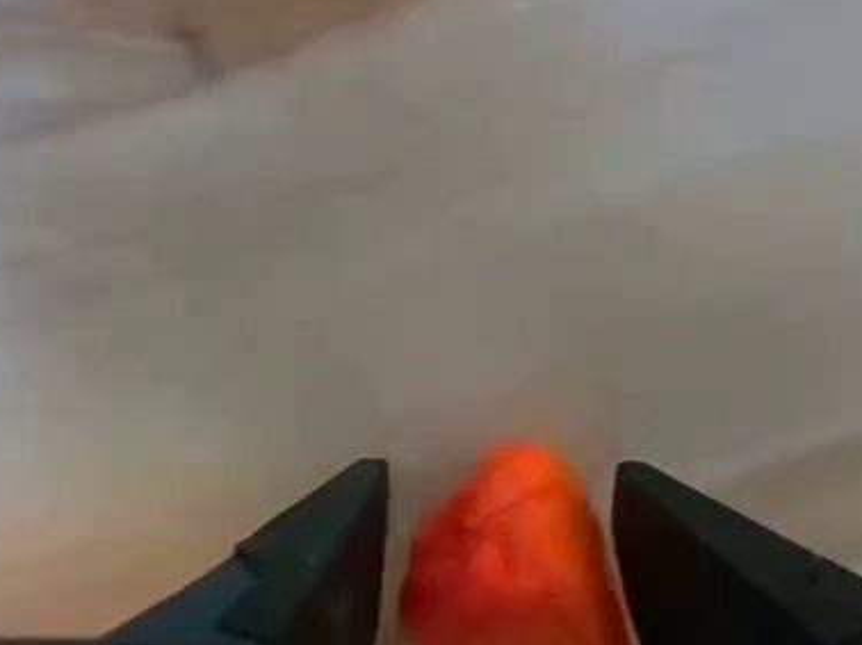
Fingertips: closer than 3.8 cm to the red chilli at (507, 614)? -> yes
